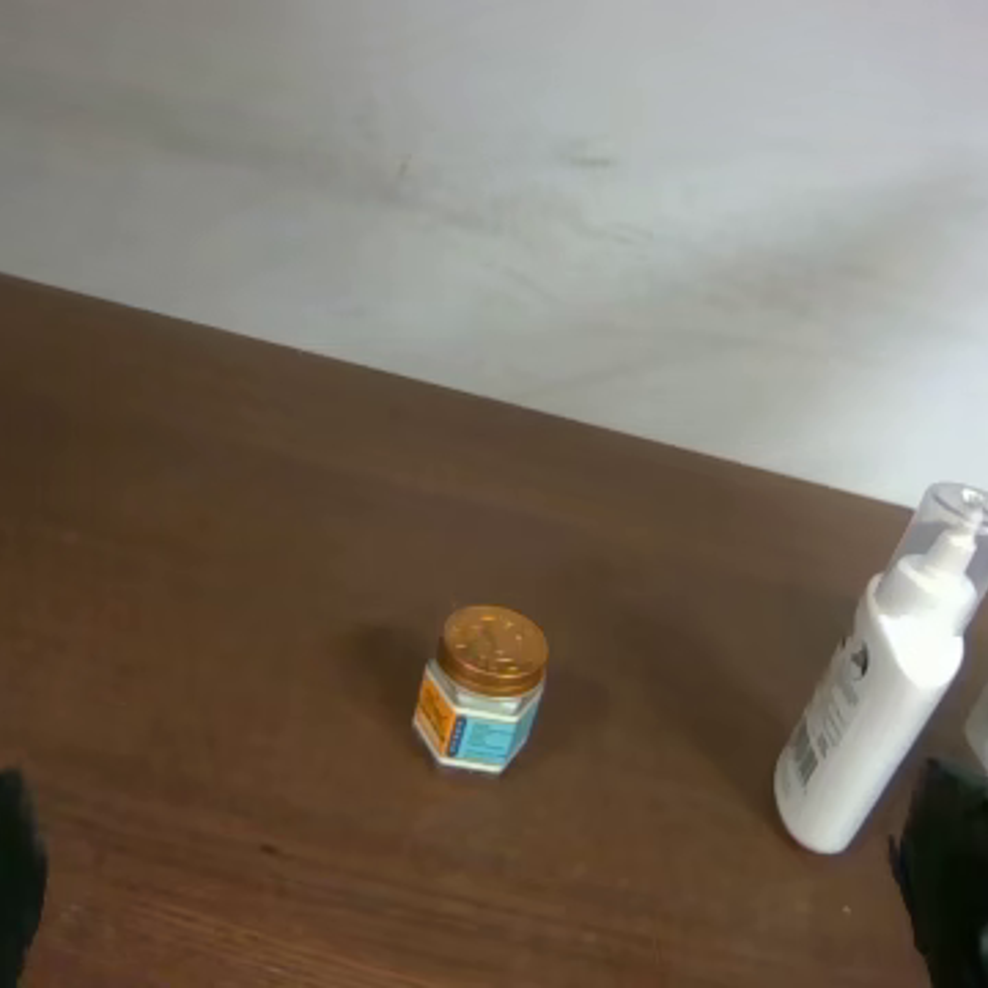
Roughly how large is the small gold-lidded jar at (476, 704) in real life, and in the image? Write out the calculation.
Physical size: about 5.7 cm
Edges: (457, 766), (505, 611)
Size in the image = sqrt((505 - 457)^2 + (766 - 611)^2) = 162 px
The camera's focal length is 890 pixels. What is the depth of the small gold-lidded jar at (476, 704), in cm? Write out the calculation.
Distance = focal length * physical size / size in the image = 890 * 5.7 / 162 = 31.3 cm
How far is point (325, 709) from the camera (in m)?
0.339
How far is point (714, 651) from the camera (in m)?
0.424
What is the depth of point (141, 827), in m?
0.278
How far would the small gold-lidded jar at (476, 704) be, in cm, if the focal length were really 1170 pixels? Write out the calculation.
Distance = focal length * physical size / size in the image = 1170 * 5.7 / 162 = 41.2 cm
